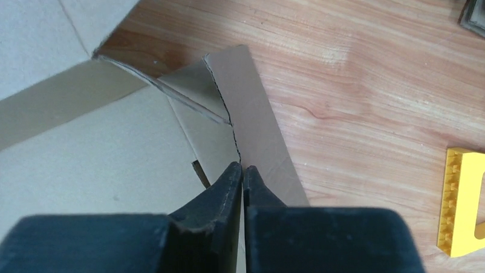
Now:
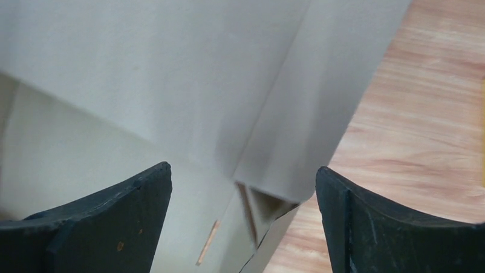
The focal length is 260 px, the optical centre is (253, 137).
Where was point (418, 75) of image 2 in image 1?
[392, 142]
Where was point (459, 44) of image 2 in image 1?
[429, 114]
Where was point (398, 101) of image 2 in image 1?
[371, 167]
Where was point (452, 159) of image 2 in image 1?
[414, 222]
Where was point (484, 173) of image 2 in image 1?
[438, 234]
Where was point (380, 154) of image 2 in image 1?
hidden
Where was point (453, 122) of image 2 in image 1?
[417, 188]
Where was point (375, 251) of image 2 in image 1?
on the gripper
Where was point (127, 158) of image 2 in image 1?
hidden
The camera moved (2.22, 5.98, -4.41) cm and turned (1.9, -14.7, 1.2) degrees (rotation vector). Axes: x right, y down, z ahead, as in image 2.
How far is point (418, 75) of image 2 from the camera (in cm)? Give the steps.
Match in image 1: (392, 142)
Lens distortion: small
Corrected for the turn = (392, 142) rotated by (-1.9, 14.7, -1.2) degrees = (494, 148)
Disparity in x = 494 - 418 = 76 px
Pixels from centre = 494 - 253 = 241 px
Depth = (focal length * move right - pixels from centre * move ahead) / disparity = (260 * 2.22 - 241 * (-4.41)) / 76 = (577.2 - (-1062.81)) / 76 = 1640.01 / 76 = 21.6 cm
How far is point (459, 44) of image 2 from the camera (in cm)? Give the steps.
Match in image 1: (429, 114)
Lens distortion: small
Corrected for the turn = (429, 114) rotated by (-1.9, 14.7, -1.2) degrees = (548, 113)
Disparity in x = 548 - 459 = 89 px
Pixels from centre = 548 - 253 = 295 px
Depth = (focal length * move right - pixels from centre * move ahead) / disparity = (260 * 2.22 - 295 * (-4.41)) / 89 = (577.2 - (-1300.95)) / 89 = 1878.15 / 89 = 21.1 cm
